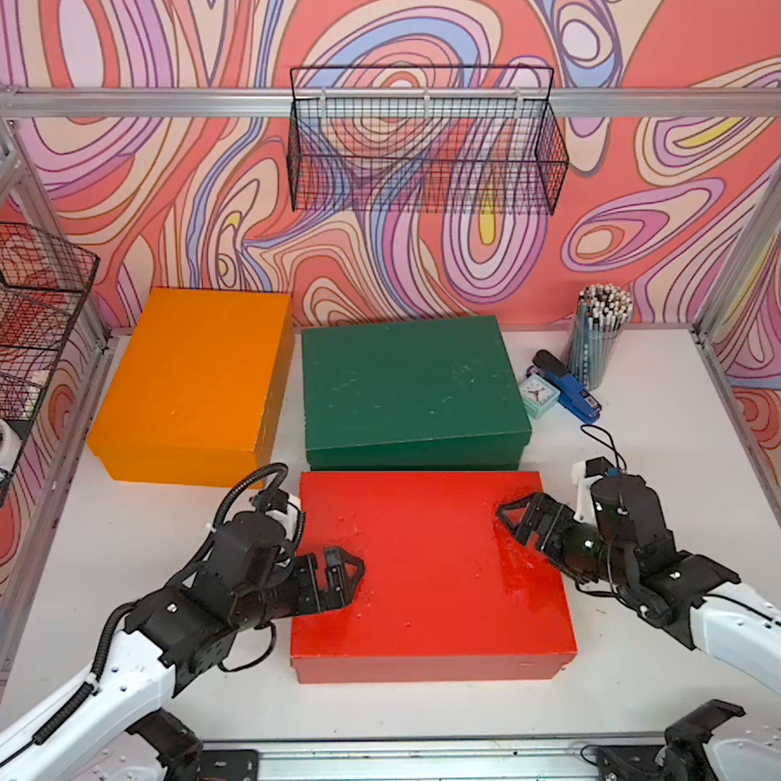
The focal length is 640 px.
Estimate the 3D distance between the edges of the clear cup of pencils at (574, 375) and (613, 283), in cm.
16.9
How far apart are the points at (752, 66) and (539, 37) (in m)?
0.31
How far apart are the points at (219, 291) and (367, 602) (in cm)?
68.3
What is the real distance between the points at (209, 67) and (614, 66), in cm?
57.4
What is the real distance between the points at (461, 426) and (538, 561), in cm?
23.3
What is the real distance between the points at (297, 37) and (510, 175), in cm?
38.8
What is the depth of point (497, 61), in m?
0.90
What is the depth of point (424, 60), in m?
0.90
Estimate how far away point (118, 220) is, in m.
1.08
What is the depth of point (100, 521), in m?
0.98
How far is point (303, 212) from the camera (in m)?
1.08
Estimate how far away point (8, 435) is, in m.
0.73
